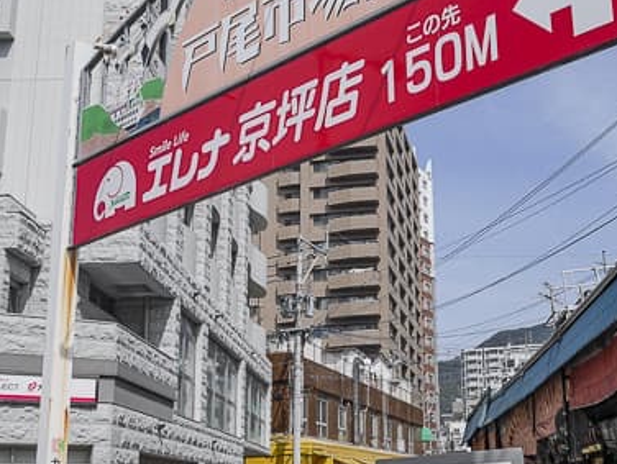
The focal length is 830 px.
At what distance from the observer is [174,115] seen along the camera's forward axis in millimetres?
10597

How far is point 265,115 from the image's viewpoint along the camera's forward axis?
9315 millimetres

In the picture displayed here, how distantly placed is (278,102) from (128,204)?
2.94 meters

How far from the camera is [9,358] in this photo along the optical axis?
51.9ft

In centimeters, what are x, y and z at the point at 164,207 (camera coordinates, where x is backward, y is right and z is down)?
(-1047, -175, -30)

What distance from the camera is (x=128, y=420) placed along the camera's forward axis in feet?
55.4

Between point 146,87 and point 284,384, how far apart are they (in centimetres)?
3196

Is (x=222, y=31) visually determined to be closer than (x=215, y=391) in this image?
Yes

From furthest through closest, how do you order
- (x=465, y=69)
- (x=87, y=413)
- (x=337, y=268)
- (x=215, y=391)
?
(x=337, y=268) → (x=215, y=391) → (x=87, y=413) → (x=465, y=69)

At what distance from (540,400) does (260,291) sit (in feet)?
48.6

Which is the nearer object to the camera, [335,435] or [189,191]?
[189,191]

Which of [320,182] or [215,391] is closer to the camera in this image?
[215,391]

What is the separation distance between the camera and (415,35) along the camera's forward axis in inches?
311

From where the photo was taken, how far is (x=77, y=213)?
39.5ft

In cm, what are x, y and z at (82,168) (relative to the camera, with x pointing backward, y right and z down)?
(-1216, -317, -89)

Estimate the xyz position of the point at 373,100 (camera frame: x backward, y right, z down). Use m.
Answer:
(-8.14, 0.64, -1.28)

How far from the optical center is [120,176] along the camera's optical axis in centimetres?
1139

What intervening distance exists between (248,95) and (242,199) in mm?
21206

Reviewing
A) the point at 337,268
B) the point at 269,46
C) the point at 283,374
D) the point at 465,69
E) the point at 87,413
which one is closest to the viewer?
the point at 465,69

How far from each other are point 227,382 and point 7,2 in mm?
13964

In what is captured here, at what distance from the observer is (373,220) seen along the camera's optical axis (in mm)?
76109

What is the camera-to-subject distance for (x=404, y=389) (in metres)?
69.4

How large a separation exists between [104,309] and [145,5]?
406 inches
